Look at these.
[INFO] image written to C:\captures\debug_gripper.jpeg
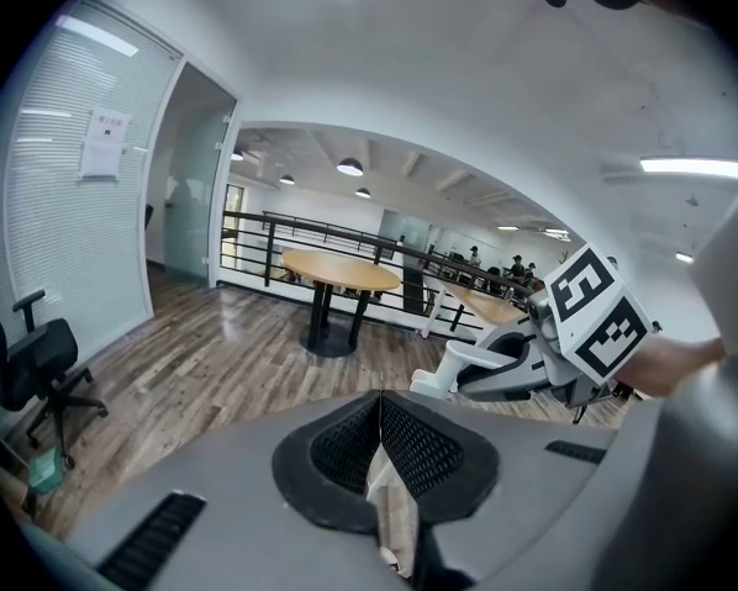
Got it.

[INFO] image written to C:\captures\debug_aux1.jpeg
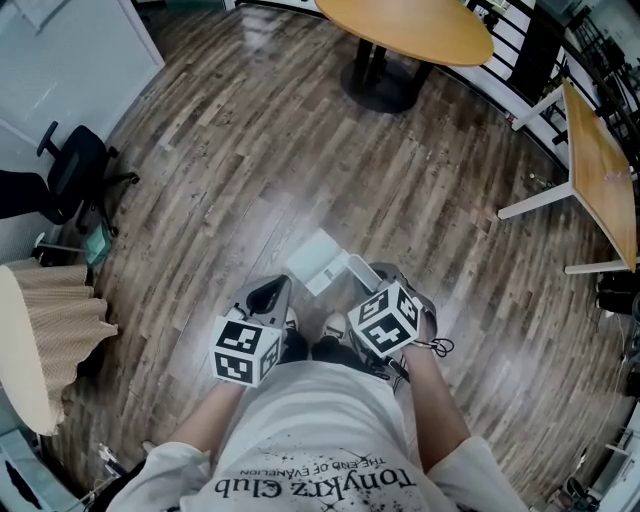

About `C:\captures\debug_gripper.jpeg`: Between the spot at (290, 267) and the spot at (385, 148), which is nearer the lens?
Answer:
The spot at (290, 267), I think.
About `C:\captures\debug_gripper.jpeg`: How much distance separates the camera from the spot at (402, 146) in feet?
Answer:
About 5.8 feet from the camera.
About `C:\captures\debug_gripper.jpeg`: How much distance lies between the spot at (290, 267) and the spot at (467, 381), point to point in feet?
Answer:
Best guess: 3.9 feet.
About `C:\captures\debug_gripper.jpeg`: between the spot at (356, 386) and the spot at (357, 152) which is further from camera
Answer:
I think the spot at (357, 152).
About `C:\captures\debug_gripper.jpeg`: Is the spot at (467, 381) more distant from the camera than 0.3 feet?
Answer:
yep
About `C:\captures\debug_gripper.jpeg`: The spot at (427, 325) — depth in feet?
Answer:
It's roughly 7.3 feet from the lens.
